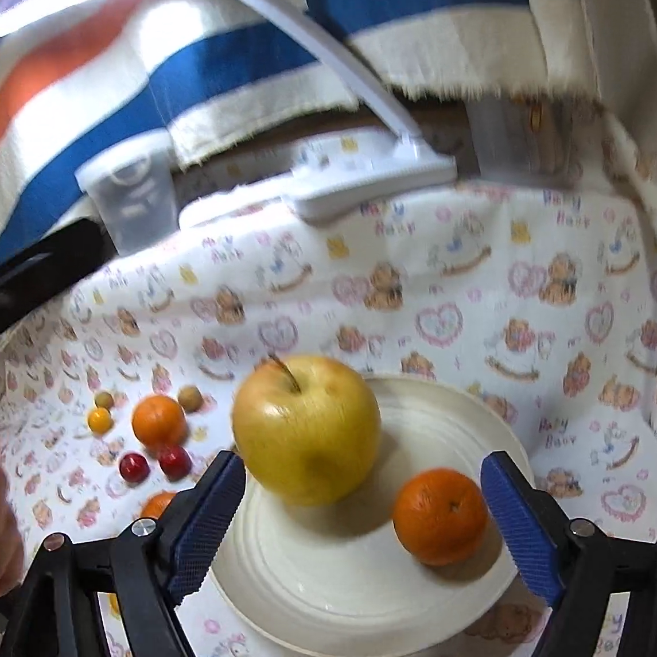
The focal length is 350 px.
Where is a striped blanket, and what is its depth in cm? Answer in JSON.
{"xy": [241, 80], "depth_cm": 21.8}
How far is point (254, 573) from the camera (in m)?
0.166
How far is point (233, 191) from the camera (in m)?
0.286
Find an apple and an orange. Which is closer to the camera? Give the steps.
Apple: at (304, 416), depth ≈ 17.1 cm
Orange: at (438, 512), depth ≈ 14.9 cm
Comparison: 14.9 < 17.1
Closer to the camera: orange
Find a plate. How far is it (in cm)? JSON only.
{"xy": [327, 582], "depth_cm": 16.2}
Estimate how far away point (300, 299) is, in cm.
26.9
